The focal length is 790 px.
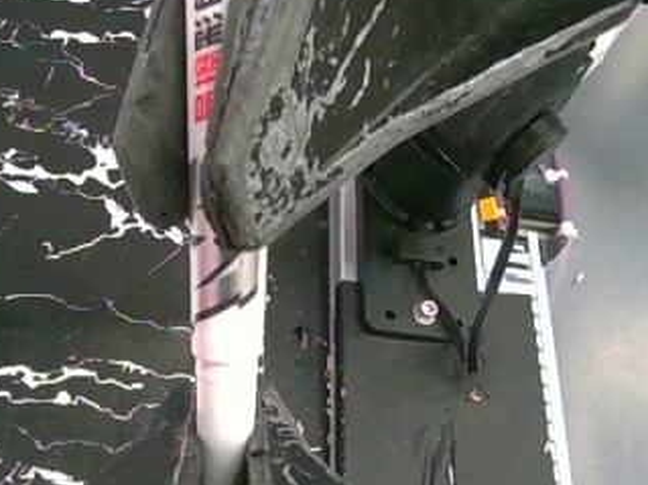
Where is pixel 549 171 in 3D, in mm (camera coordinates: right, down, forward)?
(143, -45, 533)

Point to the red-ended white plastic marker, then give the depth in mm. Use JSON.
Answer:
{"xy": [214, 378], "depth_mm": 108}

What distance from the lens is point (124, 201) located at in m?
0.443

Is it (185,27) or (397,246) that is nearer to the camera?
(185,27)

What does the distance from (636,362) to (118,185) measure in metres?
0.321

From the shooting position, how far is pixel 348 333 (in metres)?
0.439

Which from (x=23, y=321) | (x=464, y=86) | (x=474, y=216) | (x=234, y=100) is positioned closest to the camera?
(x=234, y=100)

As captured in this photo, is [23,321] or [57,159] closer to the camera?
[23,321]

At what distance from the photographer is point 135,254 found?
0.428 meters

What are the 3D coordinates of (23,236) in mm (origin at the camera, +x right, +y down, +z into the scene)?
(-162, -4, 415)

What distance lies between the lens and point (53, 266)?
411mm

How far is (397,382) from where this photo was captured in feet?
1.418

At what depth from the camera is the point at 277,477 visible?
0.339ft

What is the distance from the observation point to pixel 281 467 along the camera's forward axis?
0.352 ft

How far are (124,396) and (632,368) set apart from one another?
29.6 cm

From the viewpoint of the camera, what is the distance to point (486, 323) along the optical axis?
465 millimetres

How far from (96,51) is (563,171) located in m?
0.307

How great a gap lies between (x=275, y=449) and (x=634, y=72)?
56.7 centimetres
